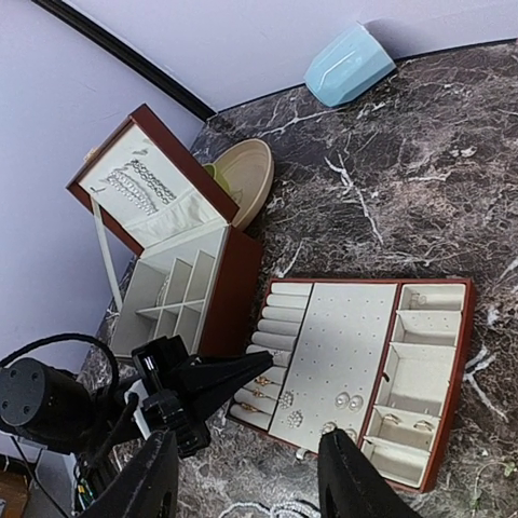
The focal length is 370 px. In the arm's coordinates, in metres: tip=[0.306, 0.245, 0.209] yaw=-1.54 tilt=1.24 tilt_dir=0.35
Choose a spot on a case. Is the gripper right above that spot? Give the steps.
Case: pixel (370, 353)
Spot straight below the gripper: (436, 461)
Error right in the picture ≈ -0.035 m
Error up in the picture ≈ 0.093 m
Picture right, in the arm's axes = (cos(yaw), sin(yaw)) = (cos(-1.54), sin(-1.54)) = (0.031, -1.000)
Picture up, in the arm's axes = (-sin(yaw), cos(yaw)) = (1.000, 0.031)
Move = error right × picture right + error up × picture up = -0.035 × (0.031, -1.000) + 0.093 × (1.000, 0.031) = (0.092, 0.038) m
New position = tip + move = (0.306, 0.245) + (0.092, 0.038) = (0.398, 0.283) m
Distance to move = √(0.092² + 0.038²) = 0.100 m
Lined up (within 0.02 m)? 0.100 ≥ 0.02, so no
